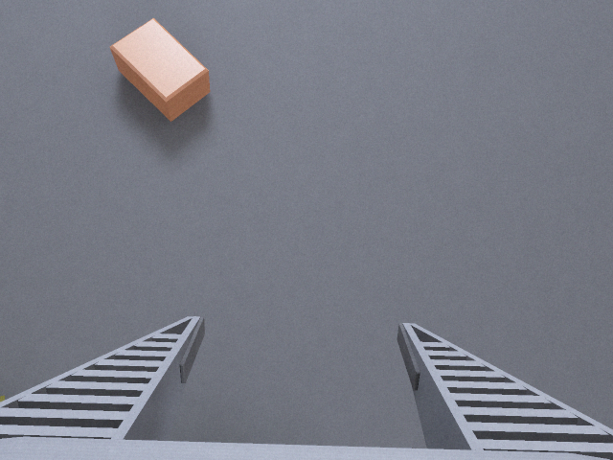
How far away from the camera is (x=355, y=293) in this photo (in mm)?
261

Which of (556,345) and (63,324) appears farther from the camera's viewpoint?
(556,345)

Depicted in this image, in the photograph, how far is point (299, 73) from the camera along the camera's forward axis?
11.65 inches

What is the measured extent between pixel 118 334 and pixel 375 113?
0.21 meters

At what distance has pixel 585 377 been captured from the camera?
272mm

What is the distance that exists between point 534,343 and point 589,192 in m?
0.12

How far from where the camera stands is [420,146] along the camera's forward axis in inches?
11.68

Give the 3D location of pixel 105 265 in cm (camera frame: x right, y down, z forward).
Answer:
(-11.2, 2.0, 24.1)

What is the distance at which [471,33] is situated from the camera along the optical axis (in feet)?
1.09

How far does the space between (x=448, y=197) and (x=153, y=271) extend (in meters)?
0.19

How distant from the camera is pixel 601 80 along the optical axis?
34.2 cm

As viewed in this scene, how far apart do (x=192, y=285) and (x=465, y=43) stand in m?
0.27

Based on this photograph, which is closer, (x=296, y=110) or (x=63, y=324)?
(x=63, y=324)

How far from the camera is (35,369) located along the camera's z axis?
221mm

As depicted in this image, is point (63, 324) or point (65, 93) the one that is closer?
point (63, 324)

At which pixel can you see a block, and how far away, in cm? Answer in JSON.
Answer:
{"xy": [161, 69], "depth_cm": 25.1}

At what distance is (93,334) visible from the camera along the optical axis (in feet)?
0.76

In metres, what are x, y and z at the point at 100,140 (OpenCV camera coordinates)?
(-0.124, -0.054, 0.259)
